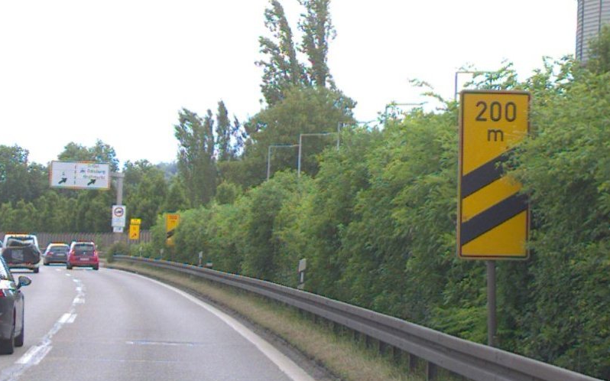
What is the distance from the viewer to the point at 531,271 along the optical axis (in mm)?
23815

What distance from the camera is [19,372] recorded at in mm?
30178

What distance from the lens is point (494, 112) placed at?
23473mm

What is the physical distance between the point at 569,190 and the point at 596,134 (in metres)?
0.58

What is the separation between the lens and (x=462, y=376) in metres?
26.1

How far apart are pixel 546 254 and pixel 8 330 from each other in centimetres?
1231

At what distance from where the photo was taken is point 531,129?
77.2 ft

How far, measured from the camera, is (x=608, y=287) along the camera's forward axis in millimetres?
20678

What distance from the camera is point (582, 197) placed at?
20.8 metres

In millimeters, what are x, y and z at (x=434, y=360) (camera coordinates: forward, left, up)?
(27729, -1368, -1783)

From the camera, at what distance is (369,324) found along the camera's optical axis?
37.7 metres

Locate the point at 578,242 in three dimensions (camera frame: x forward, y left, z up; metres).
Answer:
(21.63, -2.25, -0.43)

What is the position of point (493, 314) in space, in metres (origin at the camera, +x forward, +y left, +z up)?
(25.36, -1.82, -1.19)

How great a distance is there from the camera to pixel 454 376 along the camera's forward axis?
25.6 metres
